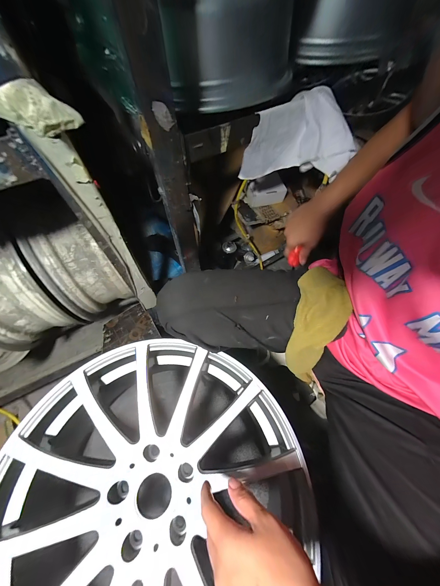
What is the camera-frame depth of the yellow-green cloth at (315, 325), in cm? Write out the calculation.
Edges: (330, 271), (309, 383)
Real size across the view ≈ 22.8 cm
Apparent size = √((330 − 309)² + (383 − 271)²) = 114 px
Focal length ≈ 210 px
Depth = focal length × real size ÷ apparent size = 210 × 22.8 ÷ 114 = 42.0 cm
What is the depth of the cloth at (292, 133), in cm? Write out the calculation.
Edges: (246, 147), (359, 147)
Real size across the view ≈ 24.1 cm
Apparent size = 359 − 246 = 113 px
Depth = focal length × real size ÷ apparent size = 210 × 24.1 ÷ 113 = 44.8 cm
